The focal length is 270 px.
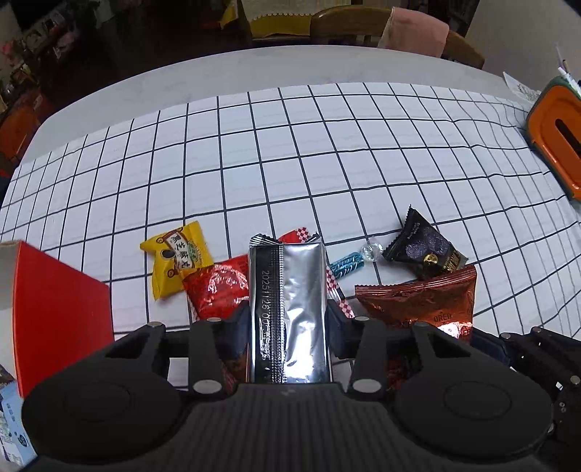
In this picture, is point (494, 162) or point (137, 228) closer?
point (137, 228)

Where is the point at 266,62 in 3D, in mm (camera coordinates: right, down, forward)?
(-27, -230, 295)

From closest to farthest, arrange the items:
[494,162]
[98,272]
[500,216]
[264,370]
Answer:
[264,370], [98,272], [500,216], [494,162]

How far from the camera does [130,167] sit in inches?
8.95

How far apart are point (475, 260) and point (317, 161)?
165mm

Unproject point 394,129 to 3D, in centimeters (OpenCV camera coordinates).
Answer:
(11.0, -11.6, 24.9)

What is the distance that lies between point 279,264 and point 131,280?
12.9 cm

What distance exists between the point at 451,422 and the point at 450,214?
21.2 centimetres

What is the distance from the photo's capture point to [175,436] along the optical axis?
42mm

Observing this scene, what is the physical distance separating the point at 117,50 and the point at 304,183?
108.53 inches

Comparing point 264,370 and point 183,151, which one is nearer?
point 264,370

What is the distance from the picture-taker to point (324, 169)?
0.226 metres

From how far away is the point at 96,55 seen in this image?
66.47 inches

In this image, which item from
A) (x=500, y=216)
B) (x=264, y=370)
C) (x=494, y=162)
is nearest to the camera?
(x=264, y=370)

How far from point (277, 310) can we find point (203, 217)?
11.5 cm

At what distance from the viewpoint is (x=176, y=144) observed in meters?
0.237

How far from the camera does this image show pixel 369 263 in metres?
0.194

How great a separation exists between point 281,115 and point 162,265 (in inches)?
7.11

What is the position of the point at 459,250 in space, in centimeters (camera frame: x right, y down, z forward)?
(14.5, 0.7, 19.9)

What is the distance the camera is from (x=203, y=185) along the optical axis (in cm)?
21.8

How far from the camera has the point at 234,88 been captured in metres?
0.271

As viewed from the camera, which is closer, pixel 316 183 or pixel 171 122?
pixel 316 183

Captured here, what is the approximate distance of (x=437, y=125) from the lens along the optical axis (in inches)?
10.11
